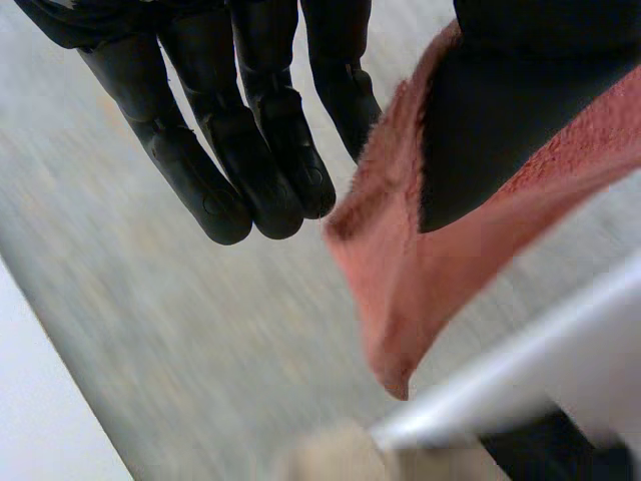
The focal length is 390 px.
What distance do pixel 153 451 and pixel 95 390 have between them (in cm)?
11.5

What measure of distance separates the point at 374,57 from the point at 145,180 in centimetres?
37.3

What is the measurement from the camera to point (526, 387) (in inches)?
19.98

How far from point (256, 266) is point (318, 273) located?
0.087 meters

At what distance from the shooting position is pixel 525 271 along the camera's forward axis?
0.592m

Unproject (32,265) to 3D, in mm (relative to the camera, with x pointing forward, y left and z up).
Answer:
(520, 386, -28)

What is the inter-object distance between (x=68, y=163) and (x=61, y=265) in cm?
13.6

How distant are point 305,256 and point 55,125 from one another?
37.7 cm

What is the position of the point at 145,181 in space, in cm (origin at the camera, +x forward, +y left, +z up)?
(52.7, 23.7, 8.3)

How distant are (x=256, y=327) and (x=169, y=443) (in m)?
0.199

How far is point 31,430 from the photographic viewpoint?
48.1 centimetres

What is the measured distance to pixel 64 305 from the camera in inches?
20.59

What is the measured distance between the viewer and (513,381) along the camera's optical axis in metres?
0.513

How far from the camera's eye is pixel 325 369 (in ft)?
1.828

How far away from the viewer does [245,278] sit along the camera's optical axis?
1.783 ft

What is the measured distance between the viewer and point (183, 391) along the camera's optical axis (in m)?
0.538

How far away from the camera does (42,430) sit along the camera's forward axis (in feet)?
1.594

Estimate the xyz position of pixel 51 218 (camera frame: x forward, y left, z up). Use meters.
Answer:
(0.520, 0.360, 0.033)
